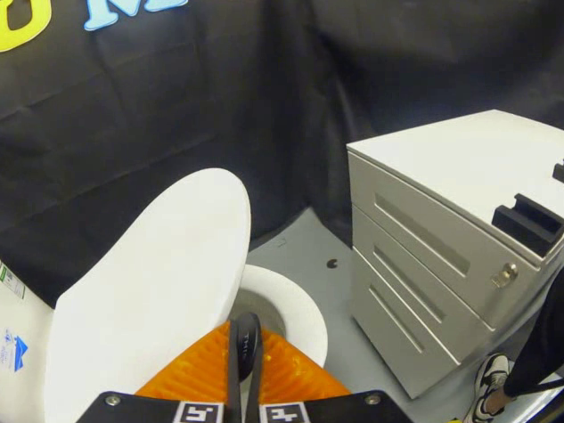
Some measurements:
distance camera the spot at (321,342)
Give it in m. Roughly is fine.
~0.31 metres
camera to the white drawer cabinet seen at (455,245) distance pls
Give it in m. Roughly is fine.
~0.29 metres
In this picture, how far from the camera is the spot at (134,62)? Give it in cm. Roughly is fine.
~74 centimetres
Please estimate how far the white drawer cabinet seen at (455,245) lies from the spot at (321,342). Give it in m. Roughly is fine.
~0.20 metres
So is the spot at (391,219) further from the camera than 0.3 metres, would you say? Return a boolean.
True
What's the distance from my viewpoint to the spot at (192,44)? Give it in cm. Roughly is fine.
~81 centimetres
